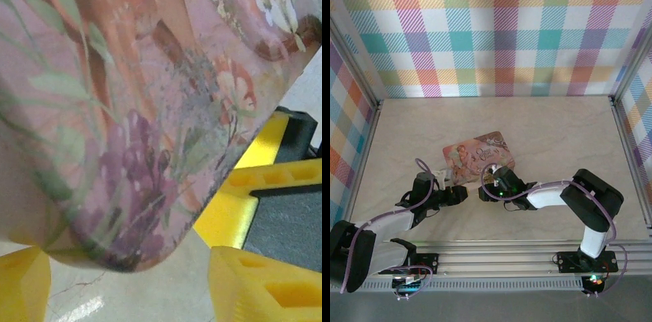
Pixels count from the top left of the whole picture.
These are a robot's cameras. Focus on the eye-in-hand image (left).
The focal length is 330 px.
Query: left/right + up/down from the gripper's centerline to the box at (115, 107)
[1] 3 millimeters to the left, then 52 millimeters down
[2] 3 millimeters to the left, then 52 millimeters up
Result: [2]
